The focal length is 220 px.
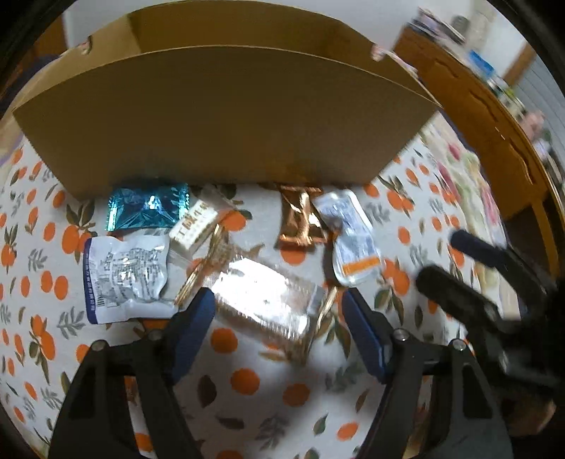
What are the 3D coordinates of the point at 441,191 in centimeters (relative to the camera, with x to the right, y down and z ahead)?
(25.5, -6.9, 26.9)

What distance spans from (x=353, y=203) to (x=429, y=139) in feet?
1.136

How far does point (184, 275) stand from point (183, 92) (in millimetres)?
121

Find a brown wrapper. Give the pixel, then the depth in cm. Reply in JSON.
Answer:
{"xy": [300, 219], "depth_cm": 16.7}

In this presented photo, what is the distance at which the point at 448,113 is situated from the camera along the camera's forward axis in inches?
35.49

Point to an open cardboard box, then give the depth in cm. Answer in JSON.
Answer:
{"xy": [226, 117], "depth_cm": 11.0}

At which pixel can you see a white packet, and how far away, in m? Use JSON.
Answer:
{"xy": [124, 278], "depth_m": 0.117}

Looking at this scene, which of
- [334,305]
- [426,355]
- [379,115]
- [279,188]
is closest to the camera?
[426,355]

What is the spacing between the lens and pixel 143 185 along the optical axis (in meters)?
0.146

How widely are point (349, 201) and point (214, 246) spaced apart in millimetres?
132

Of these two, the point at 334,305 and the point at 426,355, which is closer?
the point at 426,355

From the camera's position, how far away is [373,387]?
14.3 cm

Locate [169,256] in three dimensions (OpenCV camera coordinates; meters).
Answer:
(-0.084, 0.016, 0.148)

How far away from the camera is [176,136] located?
114 mm

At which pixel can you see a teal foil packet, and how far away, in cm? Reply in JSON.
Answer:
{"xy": [146, 208], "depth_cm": 14.5}

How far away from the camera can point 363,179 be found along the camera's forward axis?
20.9 cm

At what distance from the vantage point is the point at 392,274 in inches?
7.48

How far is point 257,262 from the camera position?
6.07 inches

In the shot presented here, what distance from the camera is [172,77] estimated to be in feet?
0.244

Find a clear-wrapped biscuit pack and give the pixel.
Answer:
[268,307]

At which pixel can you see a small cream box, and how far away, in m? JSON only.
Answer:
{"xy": [194, 226], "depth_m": 0.147}

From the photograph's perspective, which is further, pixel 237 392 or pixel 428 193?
pixel 428 193

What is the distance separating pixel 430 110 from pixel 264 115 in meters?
0.127
